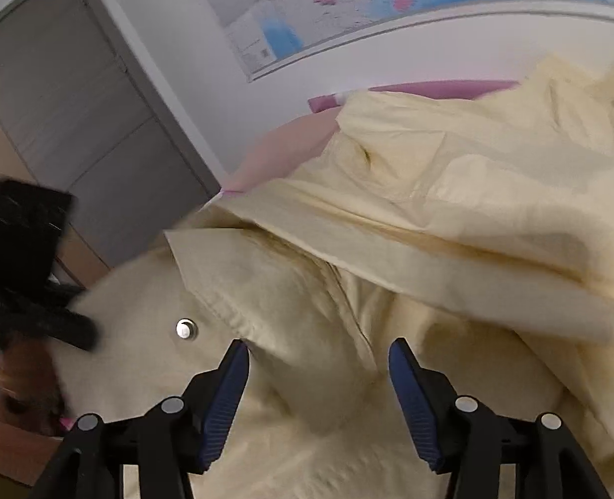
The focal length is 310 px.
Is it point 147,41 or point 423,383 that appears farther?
point 147,41

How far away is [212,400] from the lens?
7.6cm

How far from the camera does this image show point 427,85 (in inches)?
14.70

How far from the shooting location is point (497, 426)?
0.057 meters

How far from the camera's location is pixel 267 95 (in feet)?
2.288

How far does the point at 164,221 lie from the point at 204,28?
1.026 meters

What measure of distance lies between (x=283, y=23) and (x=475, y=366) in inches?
24.45

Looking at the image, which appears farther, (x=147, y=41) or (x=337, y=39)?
(x=147, y=41)

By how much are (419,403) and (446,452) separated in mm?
22

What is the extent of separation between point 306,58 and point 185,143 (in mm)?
1006

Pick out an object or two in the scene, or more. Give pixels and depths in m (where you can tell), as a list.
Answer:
- jacket [464, 257]
- door [76, 113]: 0.984 m
- metal snap button [185, 330]: 0.136 m

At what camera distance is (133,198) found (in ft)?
4.300

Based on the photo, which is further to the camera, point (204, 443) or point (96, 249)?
point (96, 249)

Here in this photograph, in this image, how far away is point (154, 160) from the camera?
1290 millimetres

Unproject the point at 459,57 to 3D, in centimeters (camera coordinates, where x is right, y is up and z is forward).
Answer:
(19.9, 26.2, 31.4)

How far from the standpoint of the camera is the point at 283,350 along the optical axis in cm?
12.9

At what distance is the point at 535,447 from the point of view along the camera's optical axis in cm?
4.8

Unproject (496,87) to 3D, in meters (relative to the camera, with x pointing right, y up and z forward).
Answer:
(0.235, 0.210, 0.291)
